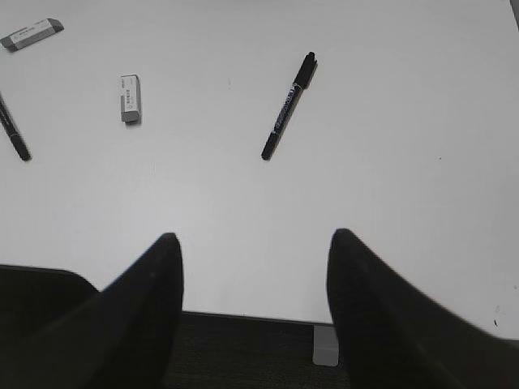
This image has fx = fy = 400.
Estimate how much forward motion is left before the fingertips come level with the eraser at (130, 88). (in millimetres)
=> 300 mm
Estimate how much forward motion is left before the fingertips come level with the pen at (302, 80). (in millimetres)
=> 307 mm
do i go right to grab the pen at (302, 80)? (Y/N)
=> Y
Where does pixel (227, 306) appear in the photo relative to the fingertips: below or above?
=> below
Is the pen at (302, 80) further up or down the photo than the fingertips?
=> up
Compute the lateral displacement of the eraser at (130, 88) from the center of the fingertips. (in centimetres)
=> left by 11.9 cm
